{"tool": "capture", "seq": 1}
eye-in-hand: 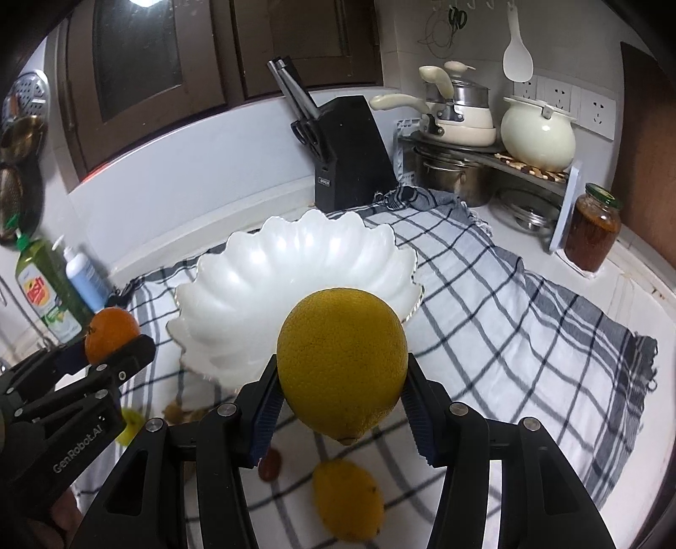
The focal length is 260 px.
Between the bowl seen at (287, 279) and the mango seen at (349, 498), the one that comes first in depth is the mango.
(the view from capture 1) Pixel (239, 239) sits 35.5 centimeters from the camera.
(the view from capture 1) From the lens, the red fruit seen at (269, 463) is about 17.9 centimeters away.
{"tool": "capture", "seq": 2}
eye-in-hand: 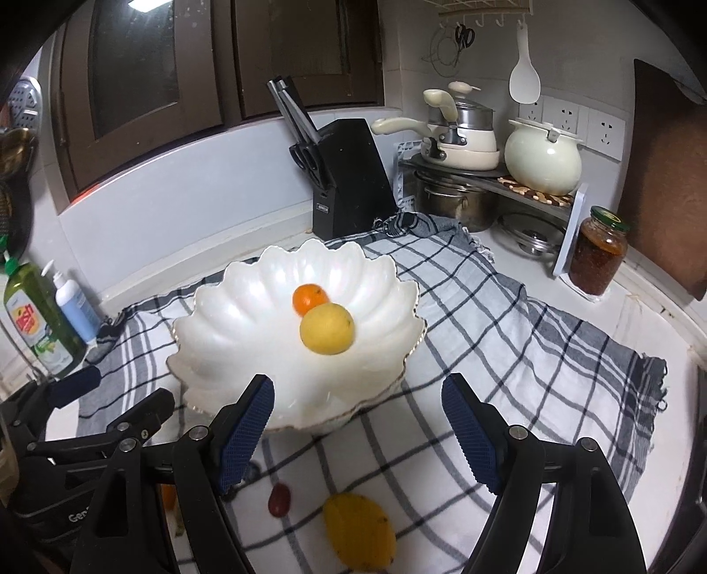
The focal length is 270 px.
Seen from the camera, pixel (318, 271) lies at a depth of 38.2 centimeters.
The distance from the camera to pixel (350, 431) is 24.3 centimeters.
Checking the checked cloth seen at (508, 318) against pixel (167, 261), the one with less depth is the checked cloth seen at (508, 318).
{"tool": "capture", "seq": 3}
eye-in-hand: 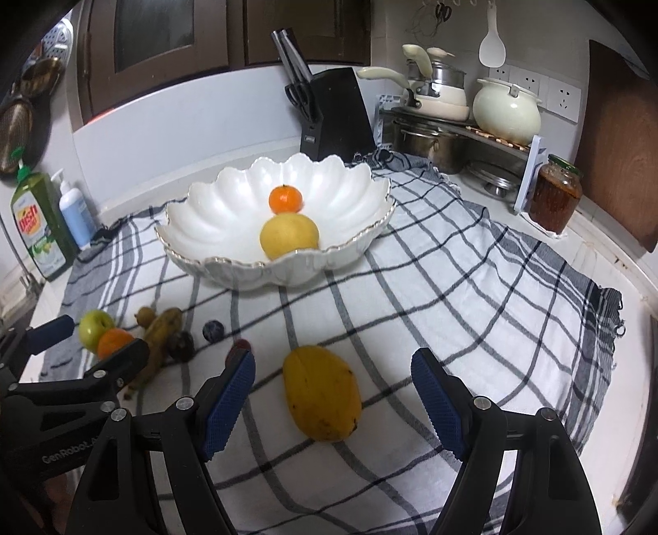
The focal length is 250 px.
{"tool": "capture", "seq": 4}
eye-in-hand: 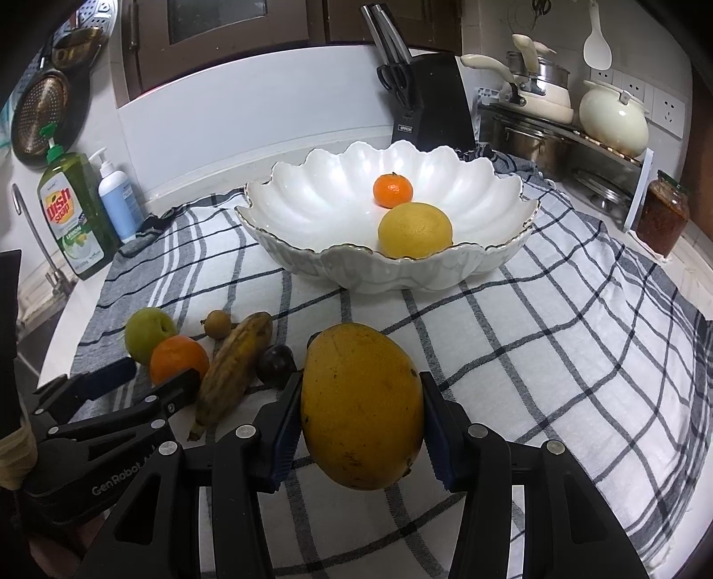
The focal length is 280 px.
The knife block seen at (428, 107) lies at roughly 37.1 centimeters from the camera.
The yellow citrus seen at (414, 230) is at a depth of 19.0 centimeters.
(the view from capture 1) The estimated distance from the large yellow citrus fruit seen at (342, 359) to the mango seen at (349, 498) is 13.8 centimeters.
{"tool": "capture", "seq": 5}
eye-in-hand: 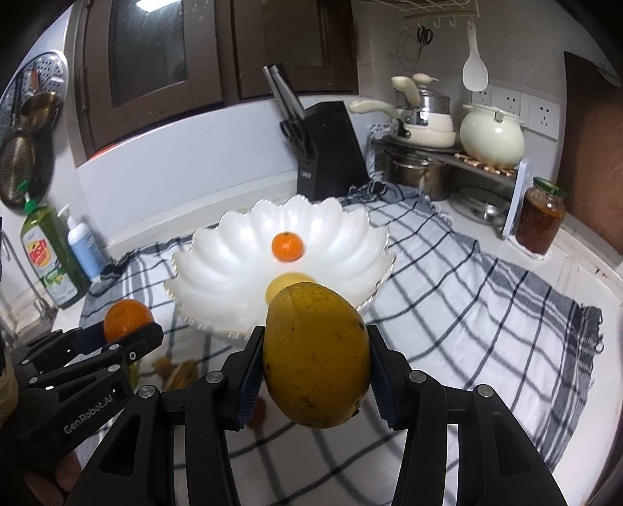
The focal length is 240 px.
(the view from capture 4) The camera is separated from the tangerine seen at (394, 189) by 29.3 centimeters.
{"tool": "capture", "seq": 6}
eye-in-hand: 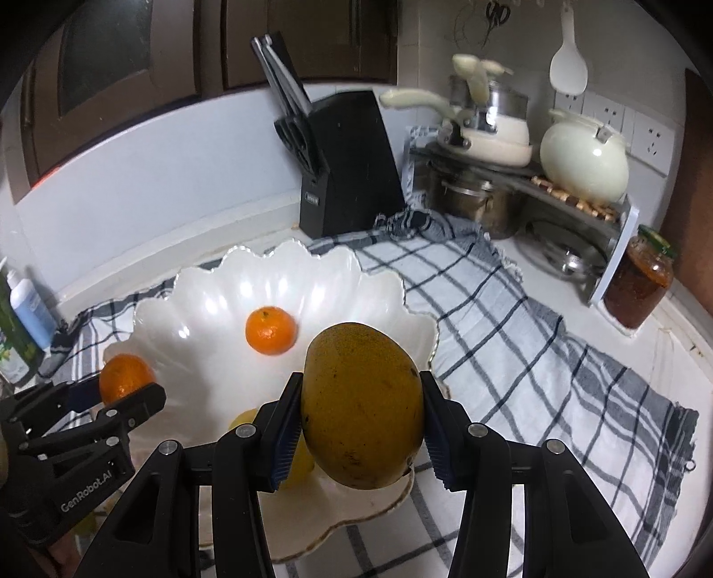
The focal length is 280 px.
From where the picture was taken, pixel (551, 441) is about 6.1 centimeters away.
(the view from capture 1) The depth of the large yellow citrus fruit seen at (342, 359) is 8.1 centimeters.
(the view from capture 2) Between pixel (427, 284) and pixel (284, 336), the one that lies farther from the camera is pixel (427, 284).
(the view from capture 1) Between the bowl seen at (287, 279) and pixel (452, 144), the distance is 40.8 centimeters.
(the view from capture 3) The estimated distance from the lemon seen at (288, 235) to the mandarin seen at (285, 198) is 12.5 centimeters.
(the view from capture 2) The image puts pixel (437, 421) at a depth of 24.3 centimeters.
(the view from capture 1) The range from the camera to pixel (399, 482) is 16.9 centimeters.
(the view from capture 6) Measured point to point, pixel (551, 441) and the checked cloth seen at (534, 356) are 22.1 centimeters apart.
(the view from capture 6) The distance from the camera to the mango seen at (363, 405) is 8.5 centimeters.
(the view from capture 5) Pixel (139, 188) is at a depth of 40.0 centimeters.
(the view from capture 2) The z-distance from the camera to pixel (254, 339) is 33.3 centimeters.
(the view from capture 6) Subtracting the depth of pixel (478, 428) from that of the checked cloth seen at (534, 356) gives 17.2 centimeters.
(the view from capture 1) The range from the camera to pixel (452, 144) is 42.6 centimeters.
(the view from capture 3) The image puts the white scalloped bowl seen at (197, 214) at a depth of 31.3 centimeters.
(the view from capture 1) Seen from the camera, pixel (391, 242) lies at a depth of 31.2 centimeters.
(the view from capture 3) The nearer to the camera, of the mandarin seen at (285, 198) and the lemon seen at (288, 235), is the lemon.
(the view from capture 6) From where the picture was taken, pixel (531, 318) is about 27.4 centimeters away.
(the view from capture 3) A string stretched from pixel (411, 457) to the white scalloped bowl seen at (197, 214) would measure 37.0 centimeters.
